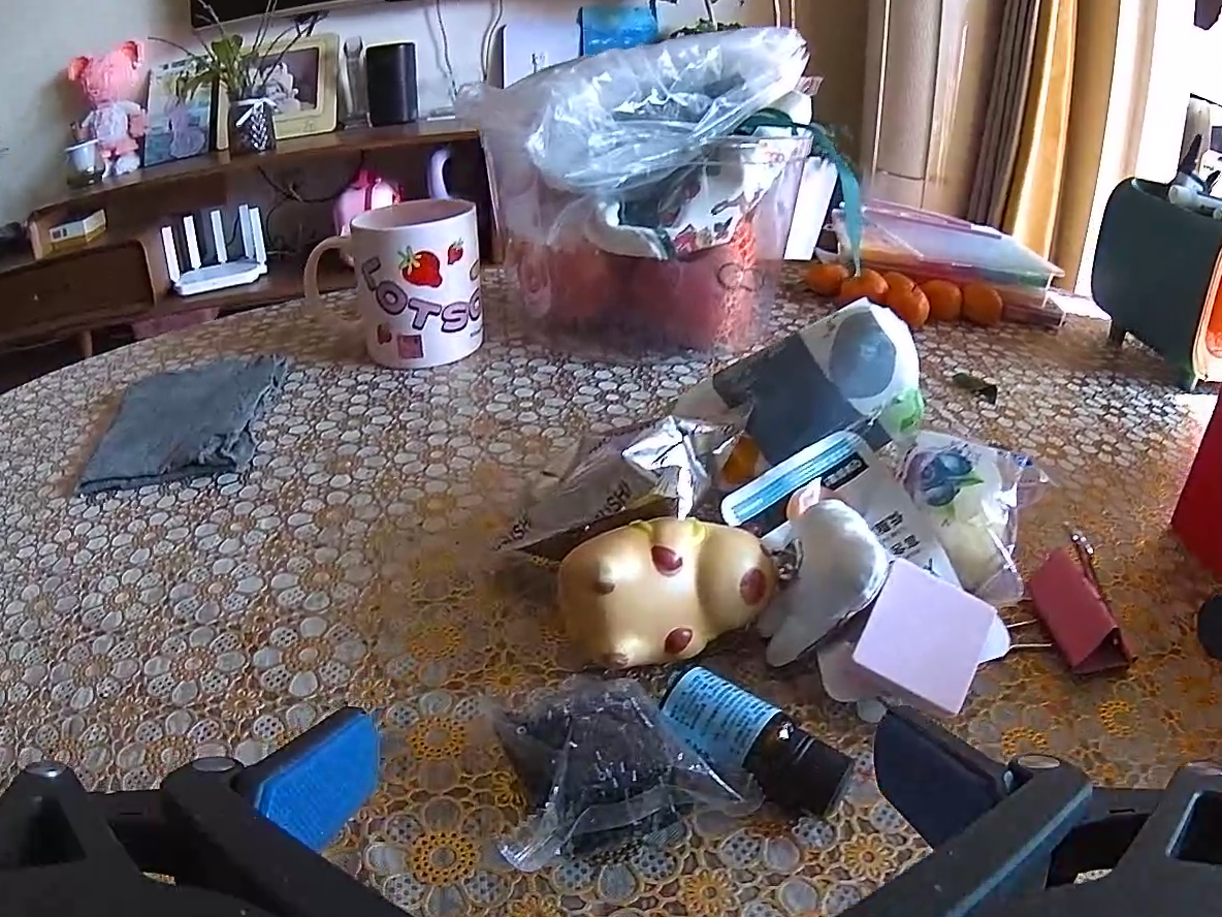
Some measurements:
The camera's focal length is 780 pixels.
Query: How far should the small bottle at (726, 724) move left/right, up/down and forward/back, in the camera's frame, to reach where the strawberry mug at (416, 253) is? Measure in cm. Roughly is fine. Positive means right and down and forward. Format: JSON
Result: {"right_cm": -15, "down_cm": -22, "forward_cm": 21}
Query: Is the small bottle too wide relative to a 1 centimetre gripper opening? Format: JSON
Result: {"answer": true}
